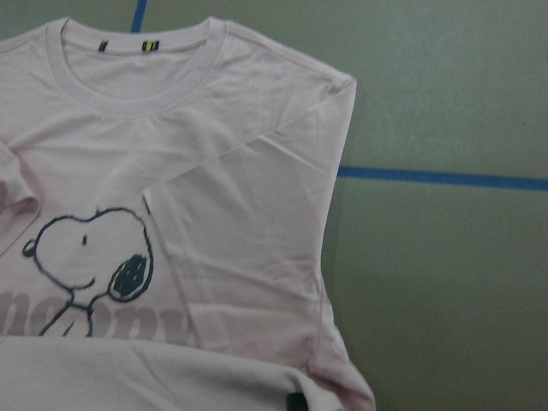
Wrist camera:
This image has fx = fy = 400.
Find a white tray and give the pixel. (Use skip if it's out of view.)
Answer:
skip
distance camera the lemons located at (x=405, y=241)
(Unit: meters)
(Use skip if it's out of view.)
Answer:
skip
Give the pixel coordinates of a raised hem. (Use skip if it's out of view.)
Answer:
(x=171, y=377)
